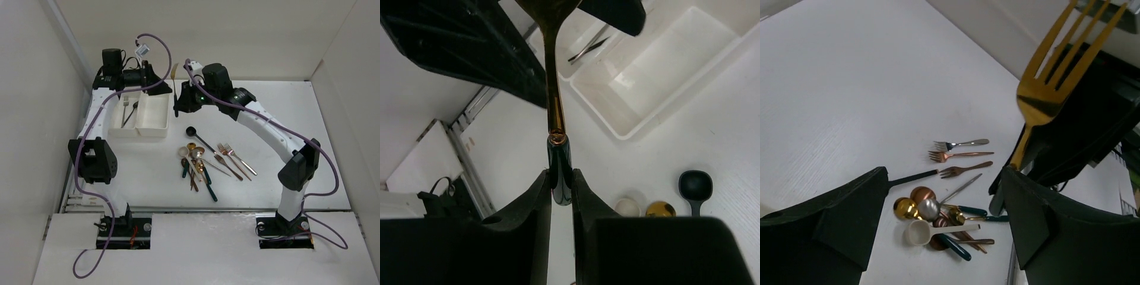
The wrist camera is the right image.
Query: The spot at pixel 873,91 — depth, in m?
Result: ~0.511 m
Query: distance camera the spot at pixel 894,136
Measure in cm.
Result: ~49.4 cm
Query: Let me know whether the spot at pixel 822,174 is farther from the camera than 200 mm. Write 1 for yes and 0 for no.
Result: 1
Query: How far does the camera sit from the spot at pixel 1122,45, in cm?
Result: ~14.0 cm
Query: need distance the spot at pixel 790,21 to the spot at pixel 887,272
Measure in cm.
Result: ~52.5 cm
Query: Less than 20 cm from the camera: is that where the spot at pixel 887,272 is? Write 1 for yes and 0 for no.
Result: 0
